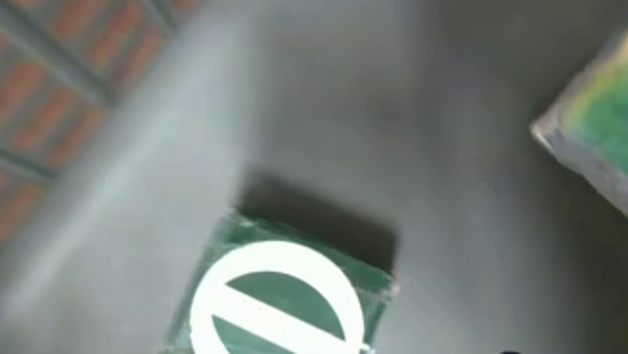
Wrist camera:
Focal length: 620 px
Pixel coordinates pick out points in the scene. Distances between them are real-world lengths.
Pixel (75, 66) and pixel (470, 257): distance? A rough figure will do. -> 15 cm.
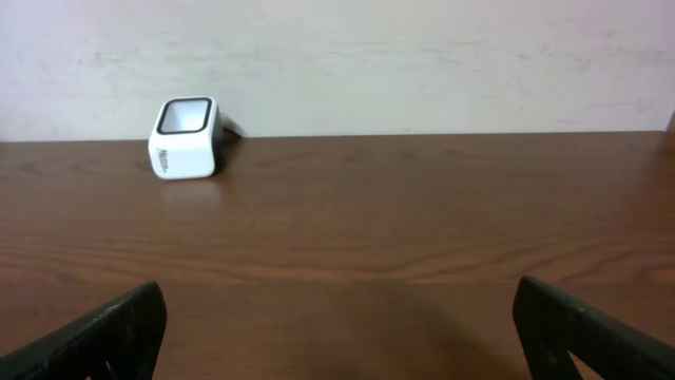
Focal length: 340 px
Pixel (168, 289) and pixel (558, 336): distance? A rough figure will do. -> 32 cm.
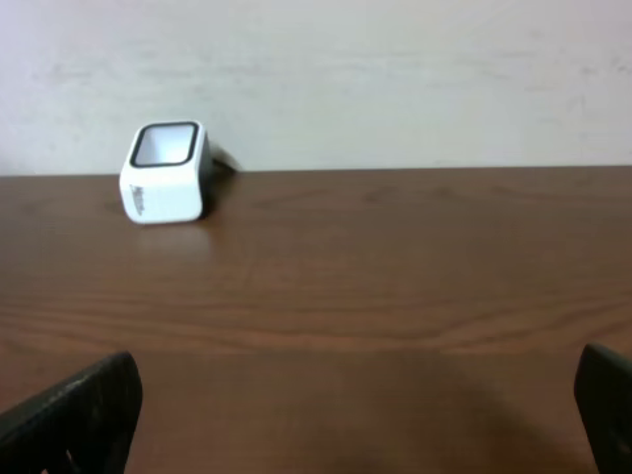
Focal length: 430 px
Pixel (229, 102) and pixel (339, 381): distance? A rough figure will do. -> 42 cm.
